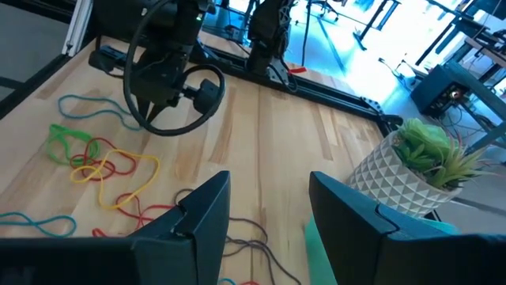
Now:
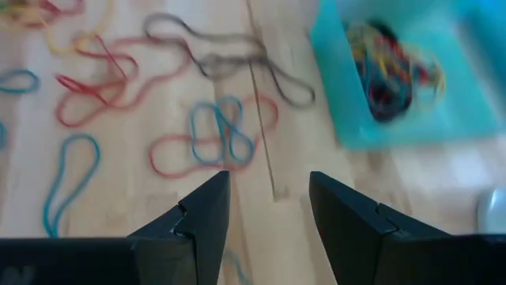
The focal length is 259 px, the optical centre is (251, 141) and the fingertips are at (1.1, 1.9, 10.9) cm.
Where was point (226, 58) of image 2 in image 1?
[233, 239]
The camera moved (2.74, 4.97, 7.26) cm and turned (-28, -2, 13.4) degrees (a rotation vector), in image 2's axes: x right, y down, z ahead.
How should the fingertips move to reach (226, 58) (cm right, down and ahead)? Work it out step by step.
Same point in image 1: (233, 239)
Lens distortion: small
Corrected for the turn = (233, 239) rotated by (28, 2, -13.4) degrees = (250, 109)
Shift in y = 109 − 58 = 51 px
Pixels from centre = 109 − 141 = -32 px
Depth = (focal length × move down − pixels from centre × move ahead) / shift = (259 × 4.97 − (-32) × 7.26) / 51 = (1287.23 − (-232.32)) / 51 = 1519.55 / 51 = 29.8 cm
Right of the camera = (x − centre x) × depth / focal length = (226 − 251) × 29.8 / 259 = -2.9 cm
Down from the camera = (y − centre y) × depth / focal length = (58 − 141) × 29.8 / 259 = -9.5 cm
Offset = (right, down, depth) − fingertips = (-2.9, -9.5, 29.8) − (1.1, 1.9, 10.9) = (-4.0, -11.4, 18.9) cm
Would closing now pinch that exact spot? no
